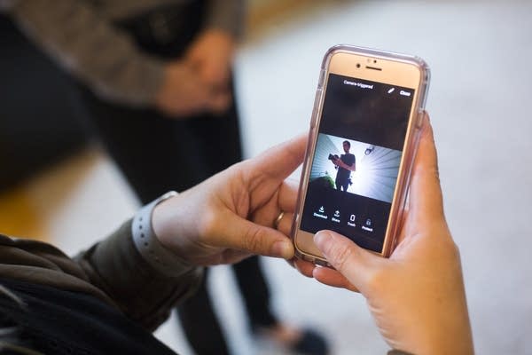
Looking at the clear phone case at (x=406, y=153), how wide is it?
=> My estimate is 6.5 cm.
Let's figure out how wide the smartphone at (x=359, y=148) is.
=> Looks like 6.6 cm.
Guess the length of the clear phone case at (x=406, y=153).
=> Around 13.4 cm long.
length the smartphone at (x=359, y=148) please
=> 13.6 cm.
